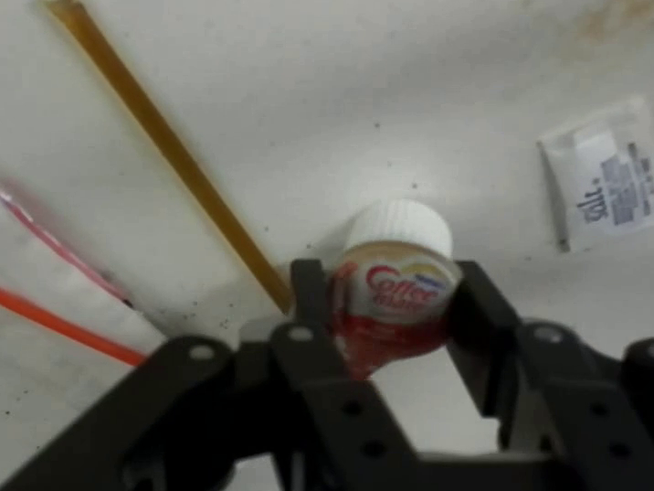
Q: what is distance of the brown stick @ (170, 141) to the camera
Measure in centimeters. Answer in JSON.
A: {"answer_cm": 16.9}
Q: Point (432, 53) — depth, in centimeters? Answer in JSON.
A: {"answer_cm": 15.6}
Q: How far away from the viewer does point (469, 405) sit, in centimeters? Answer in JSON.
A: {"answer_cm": 22.8}
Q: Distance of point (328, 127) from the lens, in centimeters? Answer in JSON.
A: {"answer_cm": 16.7}
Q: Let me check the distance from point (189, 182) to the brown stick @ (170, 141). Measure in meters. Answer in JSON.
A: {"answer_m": 0.013}
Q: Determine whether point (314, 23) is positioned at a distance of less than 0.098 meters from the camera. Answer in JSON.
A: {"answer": false}
